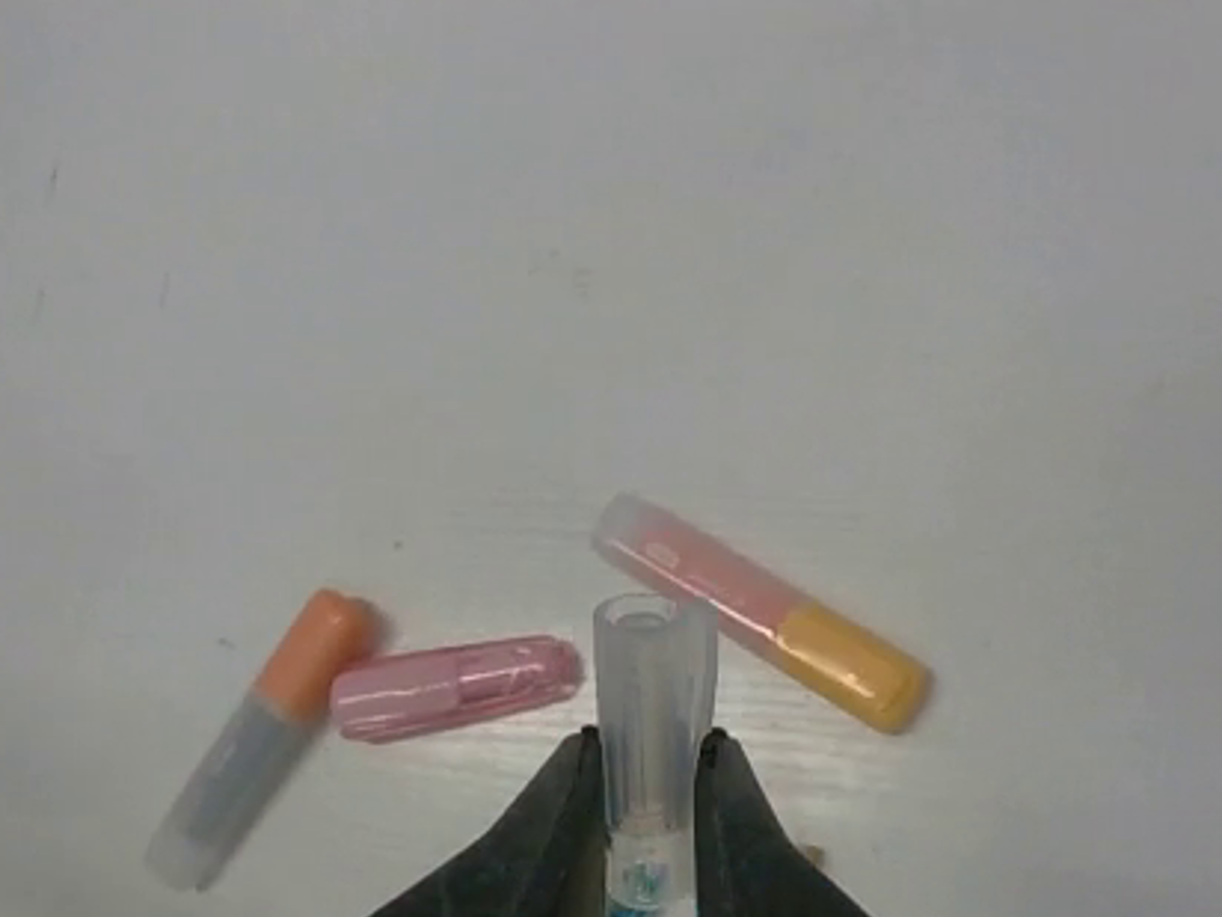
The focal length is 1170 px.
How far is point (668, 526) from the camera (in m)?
0.379
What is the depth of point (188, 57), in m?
0.488
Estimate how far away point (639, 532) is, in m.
0.379
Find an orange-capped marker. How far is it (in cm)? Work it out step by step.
Position in the image: (265, 737)
Edges: (168, 883), (354, 600)
Apparent size = √((354 − 168)² + (883 − 600)²) = 339 px
Actual size ≈ 12.2 cm
Depth = focal length × actual size ÷ apparent size = 1170 × 12.2 ÷ 339 = 42.1 cm
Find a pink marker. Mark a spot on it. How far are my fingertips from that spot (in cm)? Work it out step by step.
Where the fingertips would meet: pixel (650, 767), depth ≈ 14.9 cm
Pink marker: pixel (416, 692), depth ≈ 38.7 cm
Forward = object depth − fingertip depth = 38.7 − 14.9 = 23.8 cm
Right of the fingertips ≈ -8.7 cm
Down from the fingertips ≈ 0.6 cm
Total distance = √(forward² + right² + down²) = √(23.8² + (-8.7)² + 0.6²) = 25.3 cm
